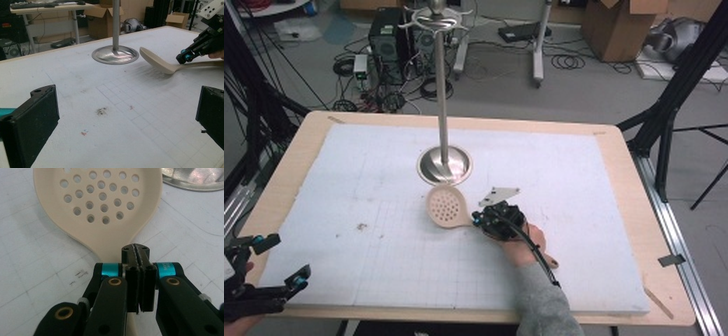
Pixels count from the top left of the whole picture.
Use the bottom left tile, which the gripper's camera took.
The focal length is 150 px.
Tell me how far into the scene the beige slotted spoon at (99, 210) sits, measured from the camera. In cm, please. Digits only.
11.9
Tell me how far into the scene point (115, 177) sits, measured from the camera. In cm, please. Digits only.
11.7
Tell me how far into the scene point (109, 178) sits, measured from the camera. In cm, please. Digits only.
11.6
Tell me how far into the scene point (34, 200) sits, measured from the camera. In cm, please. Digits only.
15.6
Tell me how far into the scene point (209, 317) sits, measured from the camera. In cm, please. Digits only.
4.7
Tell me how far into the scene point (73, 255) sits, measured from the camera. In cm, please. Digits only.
12.6
